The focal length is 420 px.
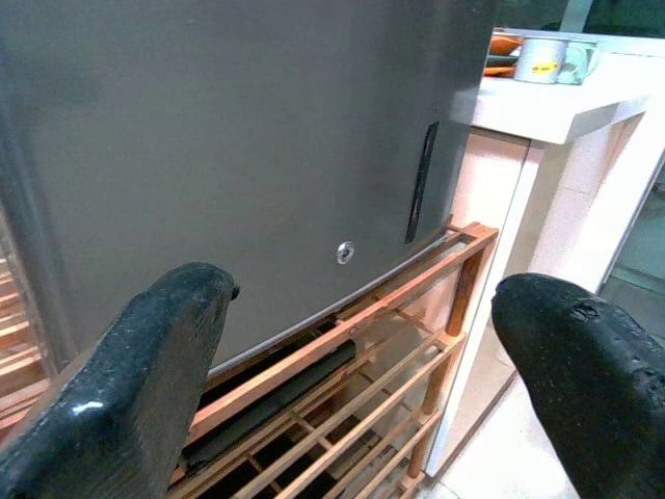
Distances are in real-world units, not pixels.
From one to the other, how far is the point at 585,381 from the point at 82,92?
19.6 centimetres

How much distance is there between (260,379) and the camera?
29.4 cm

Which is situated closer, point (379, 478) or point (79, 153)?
point (79, 153)

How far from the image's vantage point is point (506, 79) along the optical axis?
84.2 centimetres

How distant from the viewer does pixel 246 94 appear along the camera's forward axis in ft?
0.734

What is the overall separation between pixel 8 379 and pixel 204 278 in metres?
0.220

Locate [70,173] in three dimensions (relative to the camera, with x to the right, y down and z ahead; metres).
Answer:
(-0.113, -0.031, 0.178)

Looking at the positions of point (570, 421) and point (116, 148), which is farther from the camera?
point (116, 148)

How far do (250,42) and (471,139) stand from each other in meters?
0.383

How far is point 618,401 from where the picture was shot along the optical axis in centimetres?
6.2

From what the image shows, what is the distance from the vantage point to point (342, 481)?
0.588 m

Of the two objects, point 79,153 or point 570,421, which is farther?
point 79,153

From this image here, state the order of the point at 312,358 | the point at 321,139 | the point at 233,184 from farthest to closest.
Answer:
the point at 312,358, the point at 321,139, the point at 233,184

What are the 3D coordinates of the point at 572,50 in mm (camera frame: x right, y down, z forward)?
(469, -382, 815)

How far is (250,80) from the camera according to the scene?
0.222 metres

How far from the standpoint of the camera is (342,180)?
12.12 inches

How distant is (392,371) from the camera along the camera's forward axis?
1.798 ft

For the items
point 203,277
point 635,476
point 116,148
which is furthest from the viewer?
point 116,148

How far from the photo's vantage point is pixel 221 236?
246mm

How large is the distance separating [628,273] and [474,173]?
883 millimetres

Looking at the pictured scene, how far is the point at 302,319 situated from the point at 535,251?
494mm

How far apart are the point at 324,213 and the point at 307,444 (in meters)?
0.262

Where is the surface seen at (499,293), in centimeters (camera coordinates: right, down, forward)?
(4.0, 1.2, 10.0)
